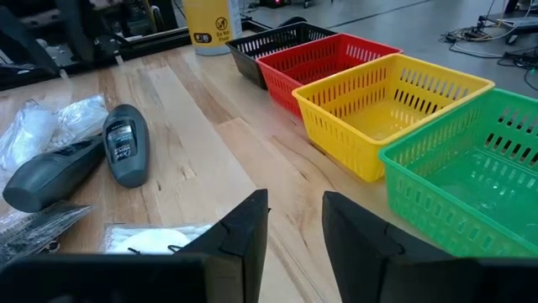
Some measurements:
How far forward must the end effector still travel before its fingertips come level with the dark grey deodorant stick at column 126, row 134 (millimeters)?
178
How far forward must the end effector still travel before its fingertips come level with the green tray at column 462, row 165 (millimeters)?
135
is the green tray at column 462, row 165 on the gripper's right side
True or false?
True
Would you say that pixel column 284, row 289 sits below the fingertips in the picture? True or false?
True
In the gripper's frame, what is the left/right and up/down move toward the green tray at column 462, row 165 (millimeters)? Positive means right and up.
168, -43
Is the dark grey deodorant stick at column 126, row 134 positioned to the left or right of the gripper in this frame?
left
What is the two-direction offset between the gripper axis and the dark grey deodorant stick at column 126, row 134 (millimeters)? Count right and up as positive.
-160, -26
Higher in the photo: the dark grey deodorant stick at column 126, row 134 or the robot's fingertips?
The dark grey deodorant stick at column 126, row 134
